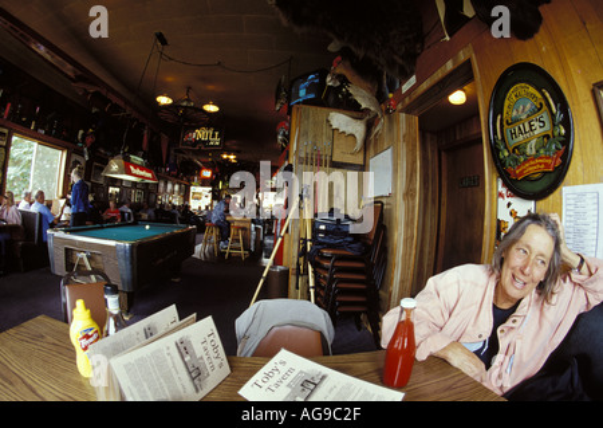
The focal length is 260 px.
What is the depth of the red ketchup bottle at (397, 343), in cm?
88.9
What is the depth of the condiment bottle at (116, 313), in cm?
90.4
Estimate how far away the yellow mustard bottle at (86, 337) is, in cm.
89.4
